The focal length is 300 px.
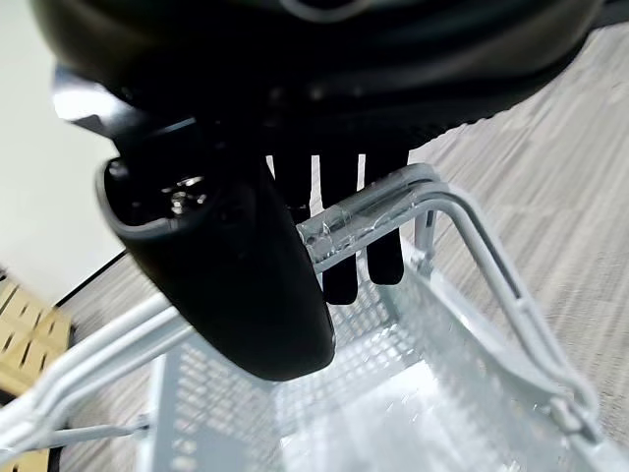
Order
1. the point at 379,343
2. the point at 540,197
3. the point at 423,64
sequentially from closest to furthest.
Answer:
the point at 423,64 → the point at 379,343 → the point at 540,197

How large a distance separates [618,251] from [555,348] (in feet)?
2.515

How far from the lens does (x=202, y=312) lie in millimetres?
65

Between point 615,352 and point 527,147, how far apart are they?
0.866 m

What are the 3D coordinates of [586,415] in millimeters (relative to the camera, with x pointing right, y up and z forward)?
(118, -74, 126)

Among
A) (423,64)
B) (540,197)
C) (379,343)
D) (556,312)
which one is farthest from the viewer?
(540,197)

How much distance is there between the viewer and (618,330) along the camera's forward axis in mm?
544

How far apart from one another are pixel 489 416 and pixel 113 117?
286 mm

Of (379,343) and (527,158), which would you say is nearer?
(379,343)

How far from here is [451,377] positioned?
271 mm

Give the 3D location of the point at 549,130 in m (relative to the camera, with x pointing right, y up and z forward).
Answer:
(0.900, 0.438, 1.121)

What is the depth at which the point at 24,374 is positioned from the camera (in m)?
1.281

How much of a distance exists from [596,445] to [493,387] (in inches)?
3.18

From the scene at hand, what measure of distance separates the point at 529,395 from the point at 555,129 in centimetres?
133.4

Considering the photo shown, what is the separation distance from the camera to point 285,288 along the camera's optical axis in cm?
6.8

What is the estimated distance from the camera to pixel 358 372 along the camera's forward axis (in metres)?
0.365

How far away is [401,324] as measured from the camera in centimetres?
37.0

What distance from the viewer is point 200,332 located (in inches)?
2.73

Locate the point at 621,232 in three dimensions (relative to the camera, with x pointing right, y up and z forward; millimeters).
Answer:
(716, 30, 677)

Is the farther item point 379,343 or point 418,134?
point 379,343

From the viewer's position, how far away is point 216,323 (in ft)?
0.221

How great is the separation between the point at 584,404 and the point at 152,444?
0.877 feet

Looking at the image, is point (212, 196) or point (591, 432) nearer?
point (212, 196)
